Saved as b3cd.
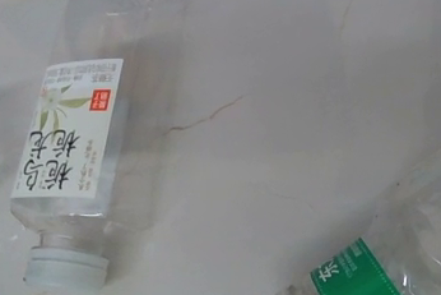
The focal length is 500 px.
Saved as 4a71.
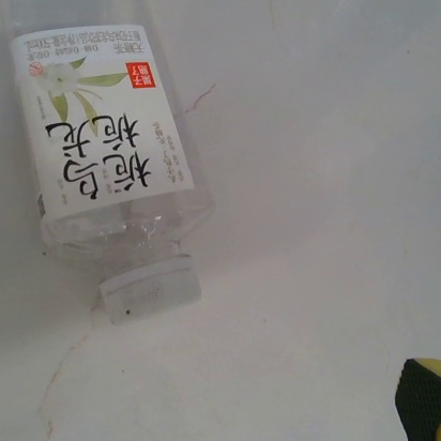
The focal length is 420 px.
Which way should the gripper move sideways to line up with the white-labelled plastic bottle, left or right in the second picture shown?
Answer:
left
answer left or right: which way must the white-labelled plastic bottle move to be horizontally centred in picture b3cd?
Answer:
right
